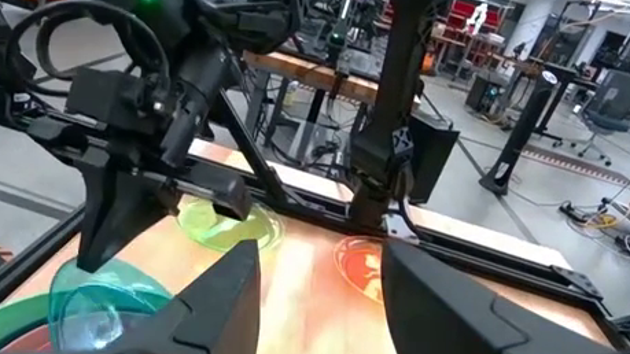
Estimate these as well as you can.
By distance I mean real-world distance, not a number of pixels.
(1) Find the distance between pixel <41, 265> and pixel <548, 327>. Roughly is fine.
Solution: My estimate is 0.50 m.
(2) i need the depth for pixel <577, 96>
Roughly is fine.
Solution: About 5.53 m.
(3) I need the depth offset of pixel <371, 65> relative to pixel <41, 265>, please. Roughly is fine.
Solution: Around 1.63 m deeper.
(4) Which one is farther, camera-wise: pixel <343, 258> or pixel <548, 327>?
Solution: That's pixel <343, 258>.
